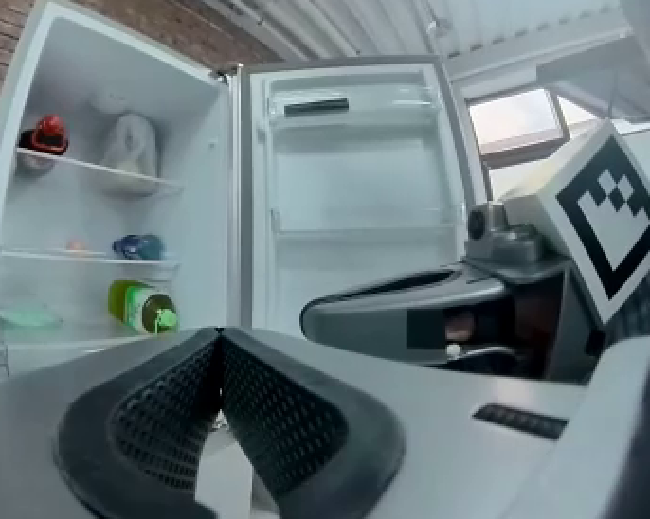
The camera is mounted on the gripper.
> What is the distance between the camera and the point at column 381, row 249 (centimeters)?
56.7 centimeters.
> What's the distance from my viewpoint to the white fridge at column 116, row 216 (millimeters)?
705 millimeters.
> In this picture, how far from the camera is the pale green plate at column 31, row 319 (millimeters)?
434 millimeters.
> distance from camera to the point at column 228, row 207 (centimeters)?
55.6 centimeters.
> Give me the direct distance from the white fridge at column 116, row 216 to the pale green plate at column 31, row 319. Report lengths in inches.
15.6 inches.
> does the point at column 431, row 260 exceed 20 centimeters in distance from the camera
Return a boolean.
True
